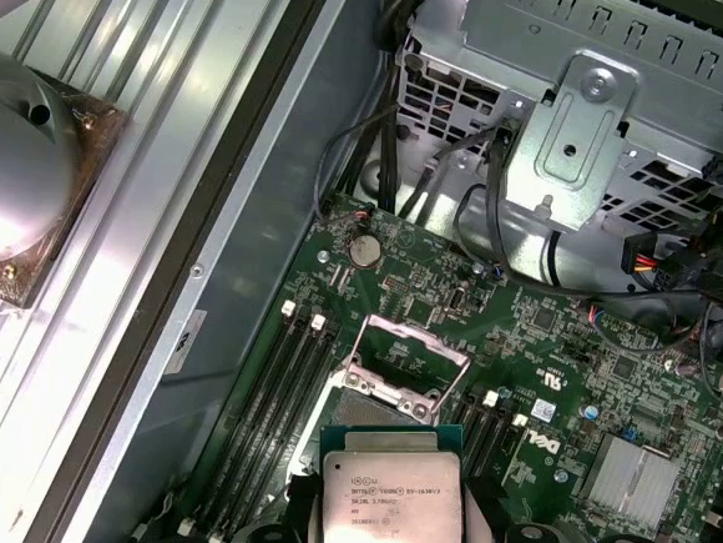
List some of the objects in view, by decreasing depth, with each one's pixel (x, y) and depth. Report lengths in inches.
1. black cable: [426, 175]; 13.4 in
2. black cable: [552, 244]; 12.6 in
3. silver heatsink: [635, 482]; 11.7 in
4. black cable: [318, 185]; 11.5 in
5. black cable: [499, 149]; 10.0 in

